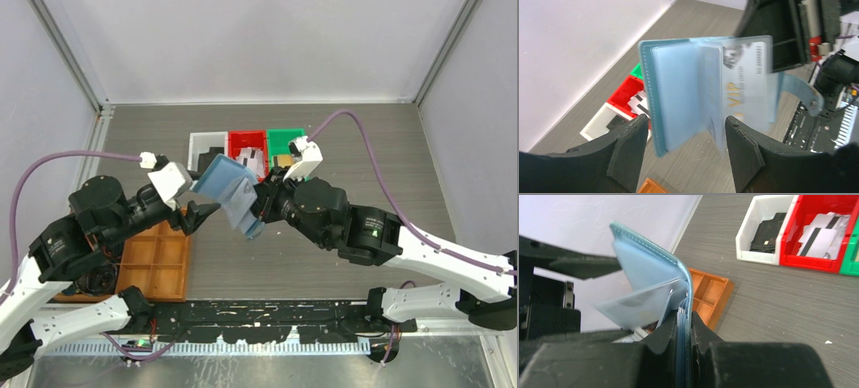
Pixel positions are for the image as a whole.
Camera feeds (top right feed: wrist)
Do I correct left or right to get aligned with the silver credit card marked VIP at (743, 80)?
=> Confirmed: right.
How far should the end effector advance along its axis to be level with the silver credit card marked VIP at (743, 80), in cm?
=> The silver credit card marked VIP at (743, 80) is 3.1cm ahead.
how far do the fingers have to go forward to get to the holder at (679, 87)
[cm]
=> 2.1cm in the pointing direction.
